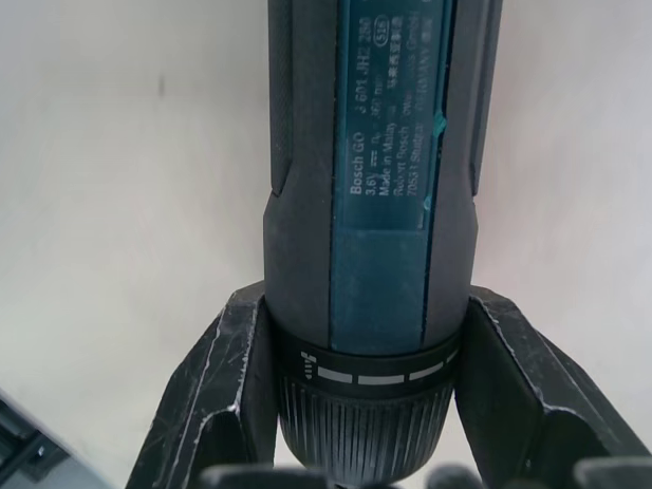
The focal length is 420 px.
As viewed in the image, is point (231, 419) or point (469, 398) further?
point (469, 398)

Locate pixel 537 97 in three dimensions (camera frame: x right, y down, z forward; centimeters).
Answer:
(4.3, -3.0, 8.3)

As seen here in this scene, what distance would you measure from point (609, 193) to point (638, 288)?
2.7 cm

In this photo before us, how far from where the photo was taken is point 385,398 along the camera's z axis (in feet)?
0.233

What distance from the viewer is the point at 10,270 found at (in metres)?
0.108

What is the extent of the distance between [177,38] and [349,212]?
0.183 ft

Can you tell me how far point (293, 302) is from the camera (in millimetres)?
70

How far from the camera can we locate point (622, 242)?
3.75 inches

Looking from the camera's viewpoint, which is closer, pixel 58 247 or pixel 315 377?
pixel 315 377

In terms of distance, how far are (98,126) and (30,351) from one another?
6.9cm

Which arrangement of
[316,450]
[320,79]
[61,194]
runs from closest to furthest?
1. [320,79]
2. [316,450]
3. [61,194]

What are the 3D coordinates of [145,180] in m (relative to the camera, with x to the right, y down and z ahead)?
(-0.042, -0.015, 0.097)

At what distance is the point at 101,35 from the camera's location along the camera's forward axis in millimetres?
86

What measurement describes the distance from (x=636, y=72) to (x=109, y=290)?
0.131 metres

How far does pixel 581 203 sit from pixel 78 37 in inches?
4.53

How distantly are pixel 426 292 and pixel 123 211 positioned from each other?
75mm

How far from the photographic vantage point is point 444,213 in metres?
0.063

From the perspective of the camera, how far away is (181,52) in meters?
0.086

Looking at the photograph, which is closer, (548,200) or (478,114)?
(478,114)

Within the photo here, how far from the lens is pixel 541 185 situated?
91 millimetres

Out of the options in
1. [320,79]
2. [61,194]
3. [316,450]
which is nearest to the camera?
[320,79]

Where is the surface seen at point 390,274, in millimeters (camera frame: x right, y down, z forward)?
(10, 5, 64)

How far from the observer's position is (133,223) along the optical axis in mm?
101
